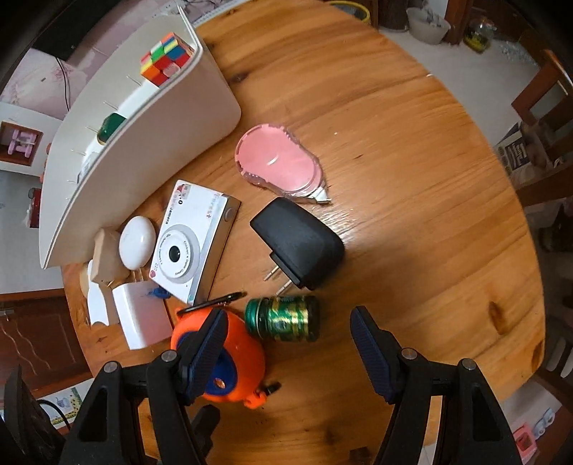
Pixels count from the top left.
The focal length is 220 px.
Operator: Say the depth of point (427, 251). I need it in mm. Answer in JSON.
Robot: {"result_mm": 129}
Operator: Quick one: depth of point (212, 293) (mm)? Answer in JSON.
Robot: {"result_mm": 166}
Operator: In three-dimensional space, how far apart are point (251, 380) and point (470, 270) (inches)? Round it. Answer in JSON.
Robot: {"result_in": 7}
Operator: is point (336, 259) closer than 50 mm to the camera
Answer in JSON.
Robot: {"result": false}
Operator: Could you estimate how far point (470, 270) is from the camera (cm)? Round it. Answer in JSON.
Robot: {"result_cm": 12}
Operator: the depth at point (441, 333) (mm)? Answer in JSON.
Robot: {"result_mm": 124}
